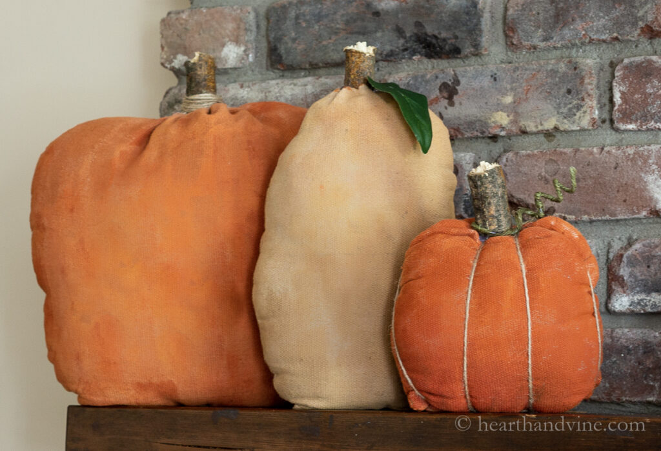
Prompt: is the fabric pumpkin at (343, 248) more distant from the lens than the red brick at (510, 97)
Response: no

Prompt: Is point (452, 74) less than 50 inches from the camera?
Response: yes

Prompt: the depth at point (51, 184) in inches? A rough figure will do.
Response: 33

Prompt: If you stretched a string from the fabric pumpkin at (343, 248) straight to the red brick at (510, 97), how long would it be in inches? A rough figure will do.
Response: 10

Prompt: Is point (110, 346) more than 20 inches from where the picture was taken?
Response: yes

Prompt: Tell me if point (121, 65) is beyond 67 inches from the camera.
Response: no

